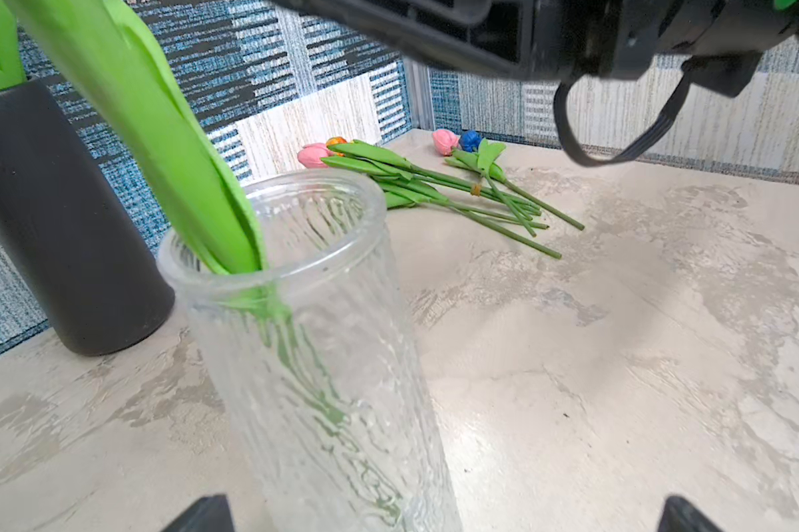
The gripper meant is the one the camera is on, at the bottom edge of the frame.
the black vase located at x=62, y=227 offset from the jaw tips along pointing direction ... 0.273 m
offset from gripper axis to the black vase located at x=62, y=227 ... 0.295 m left; 0.047 m down
